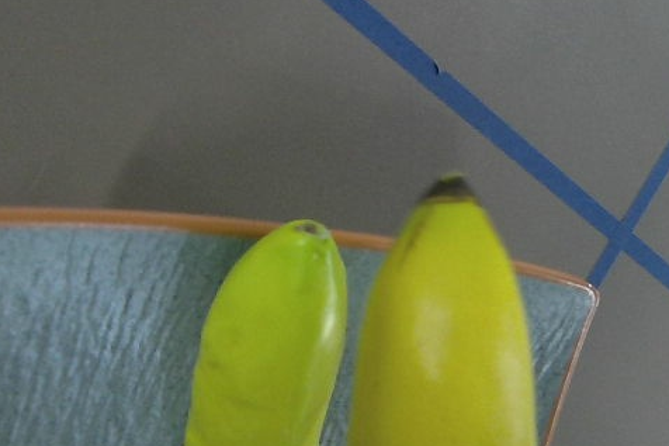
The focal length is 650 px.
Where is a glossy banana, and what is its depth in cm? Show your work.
Position in the image: (274, 325)
Opposite edges: (198, 356), (335, 379)
Span in pixels = sqrt((335 - 198)^2 + (379 - 356)^2) = 139 px
Actual span: about 3.5 cm
Distance = focal length * actual span / span in pixels = 650 * 3.5 / 139 = 16.4 cm
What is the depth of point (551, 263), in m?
0.30
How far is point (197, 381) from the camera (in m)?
0.17
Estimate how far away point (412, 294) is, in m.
0.14
